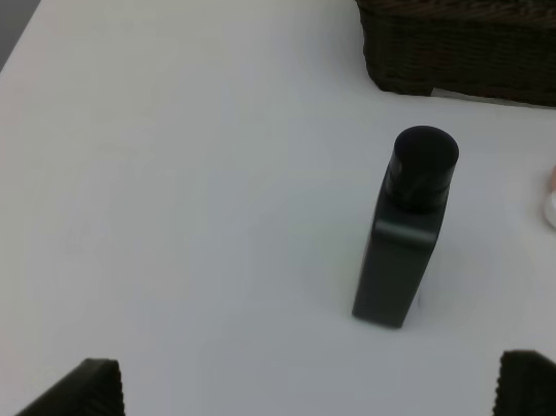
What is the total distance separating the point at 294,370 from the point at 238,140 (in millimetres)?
194

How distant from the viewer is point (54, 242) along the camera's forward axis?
1.408ft

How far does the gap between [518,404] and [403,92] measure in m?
0.444

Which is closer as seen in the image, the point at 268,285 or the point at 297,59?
the point at 268,285

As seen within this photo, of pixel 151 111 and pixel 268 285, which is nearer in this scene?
pixel 268 285

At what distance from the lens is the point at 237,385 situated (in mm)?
371

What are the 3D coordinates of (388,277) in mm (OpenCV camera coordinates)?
(61, 38, 343)

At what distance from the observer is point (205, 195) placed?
459 millimetres

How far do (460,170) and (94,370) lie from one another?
0.413 metres

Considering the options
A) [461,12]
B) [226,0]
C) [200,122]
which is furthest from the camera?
[226,0]

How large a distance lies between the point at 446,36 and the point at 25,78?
0.336 m

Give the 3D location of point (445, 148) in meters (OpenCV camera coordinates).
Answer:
(0.082, -0.029, 0.306)

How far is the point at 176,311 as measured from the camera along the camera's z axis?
40.0cm

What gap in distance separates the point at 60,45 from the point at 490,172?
1.226 feet

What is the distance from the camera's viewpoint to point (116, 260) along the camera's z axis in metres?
0.422

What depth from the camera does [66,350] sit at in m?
0.382

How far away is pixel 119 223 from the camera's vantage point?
0.440 meters

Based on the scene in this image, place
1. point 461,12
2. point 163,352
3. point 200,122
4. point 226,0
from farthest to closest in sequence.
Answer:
point 226,0, point 200,122, point 461,12, point 163,352

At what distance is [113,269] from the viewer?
16.44 inches

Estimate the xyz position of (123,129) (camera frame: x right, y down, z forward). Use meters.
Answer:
(-0.120, -0.061, 0.494)

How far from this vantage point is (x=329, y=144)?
19.43 inches

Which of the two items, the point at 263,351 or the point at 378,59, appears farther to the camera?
the point at 378,59

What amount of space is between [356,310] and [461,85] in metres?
0.229
